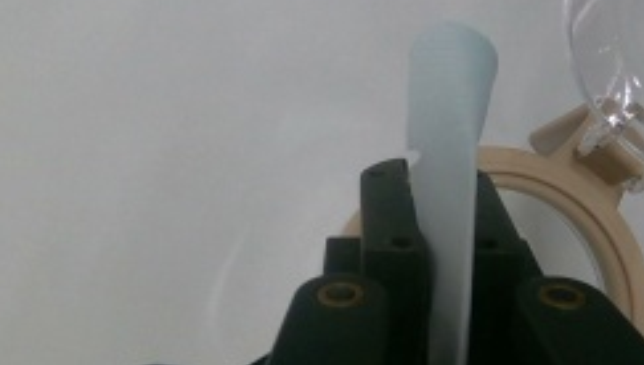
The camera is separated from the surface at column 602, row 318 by 7.0cm.
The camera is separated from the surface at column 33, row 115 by 22.9cm.
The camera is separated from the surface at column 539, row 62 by 23.7cm.
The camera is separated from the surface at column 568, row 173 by 13.4cm.
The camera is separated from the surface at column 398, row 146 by 23.0cm.
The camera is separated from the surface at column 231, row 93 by 23.2cm.
